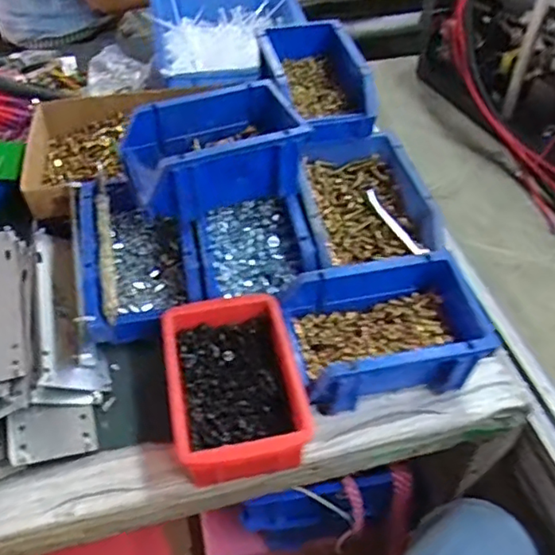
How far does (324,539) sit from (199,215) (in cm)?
47.4

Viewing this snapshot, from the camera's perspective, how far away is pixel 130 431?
48.3 centimetres

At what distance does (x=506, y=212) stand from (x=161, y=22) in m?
0.541

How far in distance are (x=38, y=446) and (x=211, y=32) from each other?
64.8 cm

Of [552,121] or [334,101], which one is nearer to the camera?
[334,101]

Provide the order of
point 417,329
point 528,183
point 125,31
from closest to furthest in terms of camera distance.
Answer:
point 417,329 → point 528,183 → point 125,31

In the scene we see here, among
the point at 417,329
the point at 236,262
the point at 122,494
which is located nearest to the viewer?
the point at 122,494

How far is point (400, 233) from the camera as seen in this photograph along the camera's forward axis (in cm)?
57.9

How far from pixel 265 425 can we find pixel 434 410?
0.147 metres

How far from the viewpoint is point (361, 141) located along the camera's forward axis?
2.096 ft

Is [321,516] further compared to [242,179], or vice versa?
[321,516]

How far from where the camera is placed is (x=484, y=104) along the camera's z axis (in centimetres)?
75.5

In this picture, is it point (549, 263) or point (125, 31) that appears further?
point (125, 31)

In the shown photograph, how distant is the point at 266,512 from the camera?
670mm

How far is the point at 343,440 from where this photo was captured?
1.542ft

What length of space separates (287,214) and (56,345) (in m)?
0.242

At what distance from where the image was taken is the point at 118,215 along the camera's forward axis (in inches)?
23.85

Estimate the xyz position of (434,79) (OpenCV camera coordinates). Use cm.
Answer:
(24.9, -31.4, 94.2)

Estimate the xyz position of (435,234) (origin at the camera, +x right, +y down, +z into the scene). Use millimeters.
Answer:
(148, -41, 557)

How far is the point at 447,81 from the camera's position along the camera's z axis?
2.969 ft

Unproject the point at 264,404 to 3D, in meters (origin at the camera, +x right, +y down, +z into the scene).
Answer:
(-0.010, 0.101, 0.471)

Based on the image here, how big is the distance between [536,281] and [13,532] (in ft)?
1.777

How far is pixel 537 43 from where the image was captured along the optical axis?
77.8 centimetres
